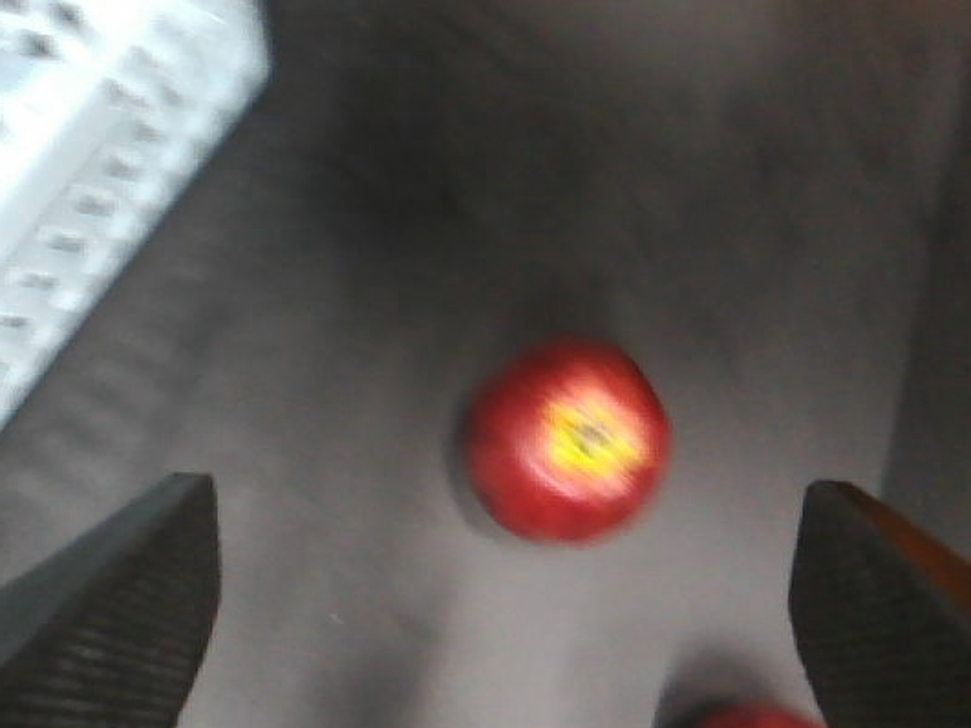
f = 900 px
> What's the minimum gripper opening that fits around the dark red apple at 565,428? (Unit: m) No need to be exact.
Roughly 0.07 meters.
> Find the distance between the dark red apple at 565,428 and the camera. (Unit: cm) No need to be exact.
The camera is 31 centimeters from the dark red apple at 565,428.
